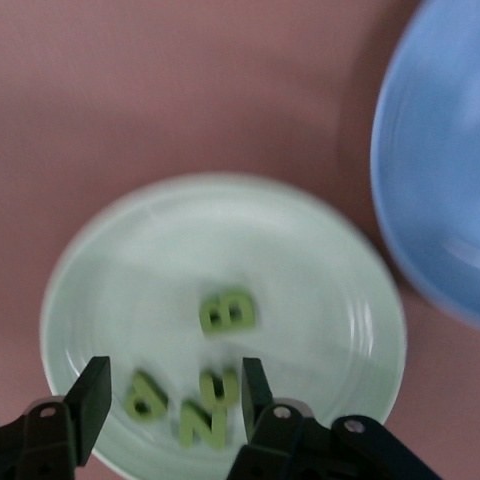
In this image, the depth of the pale green plate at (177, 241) is roughly 218 millimetres.
To face the pale green plate head-on, the arm should shift in its camera frame up.
